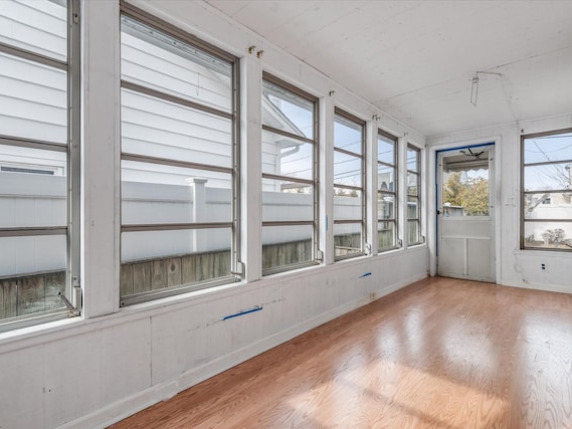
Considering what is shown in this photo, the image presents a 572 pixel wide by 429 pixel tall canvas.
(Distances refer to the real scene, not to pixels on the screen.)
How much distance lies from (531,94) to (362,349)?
389 cm

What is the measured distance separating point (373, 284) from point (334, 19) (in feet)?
10.5

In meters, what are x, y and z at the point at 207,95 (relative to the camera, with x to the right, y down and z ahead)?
(-0.62, -0.94, 2.42)

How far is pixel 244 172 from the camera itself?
2.54m

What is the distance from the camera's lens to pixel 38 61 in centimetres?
164

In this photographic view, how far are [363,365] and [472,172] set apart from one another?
468 cm

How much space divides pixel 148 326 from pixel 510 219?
566 cm

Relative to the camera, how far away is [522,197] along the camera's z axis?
16.3ft

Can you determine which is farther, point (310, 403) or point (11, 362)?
point (310, 403)

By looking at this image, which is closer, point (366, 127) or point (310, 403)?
point (310, 403)

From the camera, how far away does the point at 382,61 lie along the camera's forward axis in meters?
3.09

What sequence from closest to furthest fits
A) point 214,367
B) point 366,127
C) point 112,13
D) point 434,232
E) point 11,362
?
1. point 11,362
2. point 112,13
3. point 214,367
4. point 366,127
5. point 434,232

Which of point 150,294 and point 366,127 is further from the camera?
point 366,127

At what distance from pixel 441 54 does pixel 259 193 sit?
88.0 inches

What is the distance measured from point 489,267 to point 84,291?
19.8 ft

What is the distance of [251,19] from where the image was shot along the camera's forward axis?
7.96 feet

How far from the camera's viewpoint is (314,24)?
2497 mm

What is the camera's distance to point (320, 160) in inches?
134

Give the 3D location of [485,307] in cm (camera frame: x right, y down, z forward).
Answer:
(259, 121, 389)

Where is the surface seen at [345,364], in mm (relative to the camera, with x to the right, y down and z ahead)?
(480, 1208, 2437)

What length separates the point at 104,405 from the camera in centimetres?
175

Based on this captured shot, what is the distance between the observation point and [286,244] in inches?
122

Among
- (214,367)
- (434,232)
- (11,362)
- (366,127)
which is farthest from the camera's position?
(434,232)
